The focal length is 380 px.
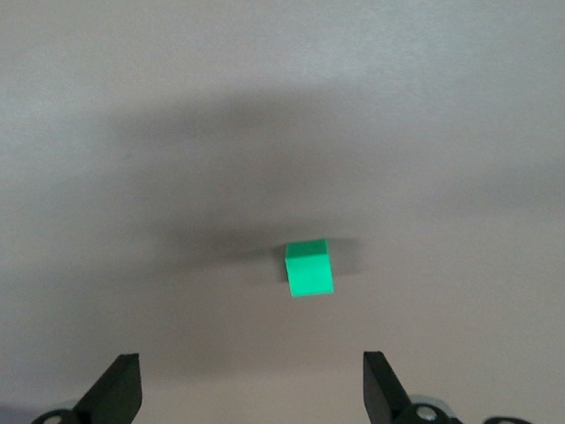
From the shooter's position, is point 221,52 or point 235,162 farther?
point 235,162

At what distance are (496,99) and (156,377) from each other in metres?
0.415

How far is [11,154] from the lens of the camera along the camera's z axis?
0.330 meters

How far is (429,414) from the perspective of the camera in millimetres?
101

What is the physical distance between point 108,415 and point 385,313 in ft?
0.939

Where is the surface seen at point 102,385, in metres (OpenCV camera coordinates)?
(-0.059, 0.057, 0.121)

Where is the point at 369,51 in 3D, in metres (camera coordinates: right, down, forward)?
(0.065, -0.120, 0.286)

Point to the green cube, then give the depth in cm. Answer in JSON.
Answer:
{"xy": [309, 269], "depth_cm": 32.1}

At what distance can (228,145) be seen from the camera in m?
0.316

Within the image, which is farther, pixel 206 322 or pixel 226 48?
pixel 206 322

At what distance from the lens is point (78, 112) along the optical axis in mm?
315

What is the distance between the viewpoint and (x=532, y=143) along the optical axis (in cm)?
30.0

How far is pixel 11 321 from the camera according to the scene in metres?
0.390

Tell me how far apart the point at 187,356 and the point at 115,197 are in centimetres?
17.9

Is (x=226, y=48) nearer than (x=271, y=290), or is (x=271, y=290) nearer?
(x=226, y=48)

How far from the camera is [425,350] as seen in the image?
368 millimetres

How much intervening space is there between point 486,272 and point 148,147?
1.038 feet

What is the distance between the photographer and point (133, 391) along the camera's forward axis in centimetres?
14.0
